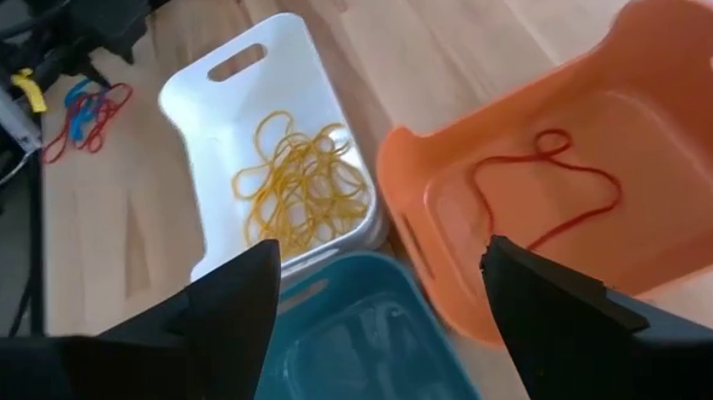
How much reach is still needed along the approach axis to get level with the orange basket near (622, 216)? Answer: Roughly 14.2 centimetres ahead of the tips.
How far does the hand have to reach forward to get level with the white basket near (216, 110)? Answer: That'd be 27.9 centimetres.
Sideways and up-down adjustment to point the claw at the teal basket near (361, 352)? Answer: 0.3 centimetres left and 15.9 centimetres down should do it.
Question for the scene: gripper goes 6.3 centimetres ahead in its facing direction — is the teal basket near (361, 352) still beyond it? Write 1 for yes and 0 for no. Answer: 1
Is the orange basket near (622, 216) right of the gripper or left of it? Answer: Right.
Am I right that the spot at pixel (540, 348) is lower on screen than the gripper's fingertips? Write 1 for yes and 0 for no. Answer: 1.
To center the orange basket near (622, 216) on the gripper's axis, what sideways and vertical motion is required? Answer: The alignment correction needed for the orange basket near (622, 216) in the tool frame is 17.2 centimetres right and 5.4 centimetres down.
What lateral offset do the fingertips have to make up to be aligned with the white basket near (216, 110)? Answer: Close to 13.8 centimetres left.
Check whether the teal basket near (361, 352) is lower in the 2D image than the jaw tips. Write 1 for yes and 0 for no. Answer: 1.
